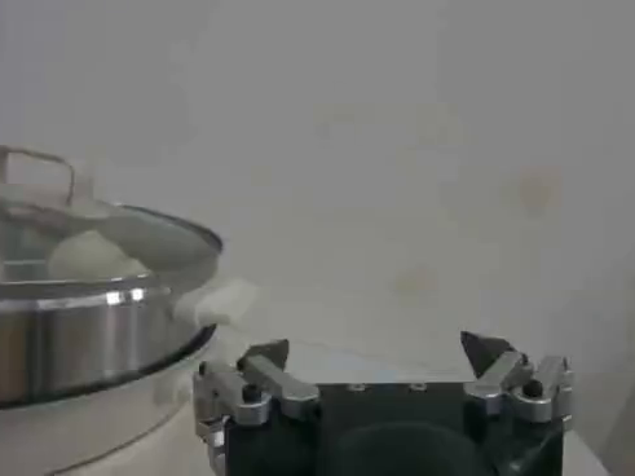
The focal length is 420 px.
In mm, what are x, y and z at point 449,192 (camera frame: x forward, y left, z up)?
(674, -217, 75)

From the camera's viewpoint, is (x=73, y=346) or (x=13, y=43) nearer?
(x=73, y=346)

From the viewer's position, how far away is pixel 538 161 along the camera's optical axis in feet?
2.13

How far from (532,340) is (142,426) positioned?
62.8 cm

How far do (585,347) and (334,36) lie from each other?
66.8 cm

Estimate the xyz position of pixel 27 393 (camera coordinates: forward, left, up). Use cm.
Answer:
(25.1, 16.3, -8.8)

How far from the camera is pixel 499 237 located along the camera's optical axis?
0.68 metres

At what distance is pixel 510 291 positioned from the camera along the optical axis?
0.69m

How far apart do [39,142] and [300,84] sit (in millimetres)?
447

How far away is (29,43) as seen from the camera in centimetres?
72.5

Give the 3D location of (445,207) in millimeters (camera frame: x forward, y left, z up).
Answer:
(679, -212, 50)

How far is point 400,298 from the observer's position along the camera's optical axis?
0.71m

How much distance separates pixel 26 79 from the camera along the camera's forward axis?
0.73 m

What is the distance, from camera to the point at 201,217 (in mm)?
733

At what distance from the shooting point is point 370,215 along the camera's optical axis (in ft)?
2.28

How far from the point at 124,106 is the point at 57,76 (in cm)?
11.8

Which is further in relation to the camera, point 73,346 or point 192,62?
point 192,62

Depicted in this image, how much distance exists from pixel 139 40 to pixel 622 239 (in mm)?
855

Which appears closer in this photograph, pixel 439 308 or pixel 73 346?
pixel 73 346

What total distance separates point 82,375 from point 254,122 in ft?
1.68

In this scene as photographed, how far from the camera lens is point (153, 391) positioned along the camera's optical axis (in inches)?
12.08
